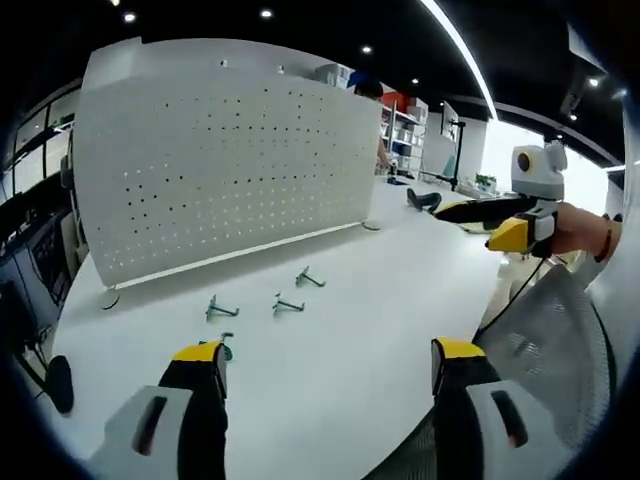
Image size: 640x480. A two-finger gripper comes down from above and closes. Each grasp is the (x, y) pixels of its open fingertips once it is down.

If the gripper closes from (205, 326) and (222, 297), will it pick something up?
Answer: Yes

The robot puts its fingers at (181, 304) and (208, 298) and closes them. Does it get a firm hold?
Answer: No

